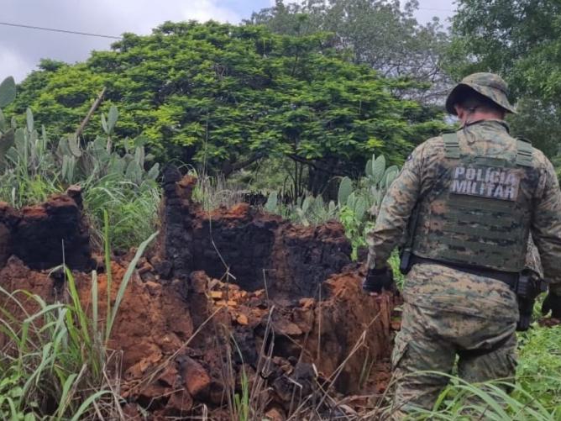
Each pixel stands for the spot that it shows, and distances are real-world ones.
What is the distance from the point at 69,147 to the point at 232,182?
13.7 feet

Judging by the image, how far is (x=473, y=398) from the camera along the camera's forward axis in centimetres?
273

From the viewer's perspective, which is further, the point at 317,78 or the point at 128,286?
the point at 317,78

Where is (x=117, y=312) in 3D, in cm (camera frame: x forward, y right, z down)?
(277, -71, 44)

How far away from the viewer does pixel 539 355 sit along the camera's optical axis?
3.77 m

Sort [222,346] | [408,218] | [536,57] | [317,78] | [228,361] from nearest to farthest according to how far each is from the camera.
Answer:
1. [228,361]
2. [222,346]
3. [408,218]
4. [536,57]
5. [317,78]

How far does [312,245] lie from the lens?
13.4 ft

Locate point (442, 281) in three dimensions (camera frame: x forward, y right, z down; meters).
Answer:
(2.91, 0.73, 0.32)

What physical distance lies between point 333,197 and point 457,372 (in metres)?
9.13

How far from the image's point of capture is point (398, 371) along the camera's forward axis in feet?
9.54

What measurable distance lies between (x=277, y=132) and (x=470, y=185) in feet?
29.0

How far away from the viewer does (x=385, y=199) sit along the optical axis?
10.1 feet

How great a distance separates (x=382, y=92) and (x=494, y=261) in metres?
9.95

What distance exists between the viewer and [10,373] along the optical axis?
2235 mm

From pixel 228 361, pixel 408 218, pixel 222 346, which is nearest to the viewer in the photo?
pixel 228 361

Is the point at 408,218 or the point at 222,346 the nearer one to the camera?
the point at 222,346

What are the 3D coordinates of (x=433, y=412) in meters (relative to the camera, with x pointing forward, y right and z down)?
(1.83, 0.44, 0.58)

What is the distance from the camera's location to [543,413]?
180 centimetres

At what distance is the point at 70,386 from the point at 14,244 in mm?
1933

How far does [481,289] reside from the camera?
9.44 ft

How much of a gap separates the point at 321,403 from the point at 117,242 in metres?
3.53

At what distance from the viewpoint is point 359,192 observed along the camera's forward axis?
8623mm
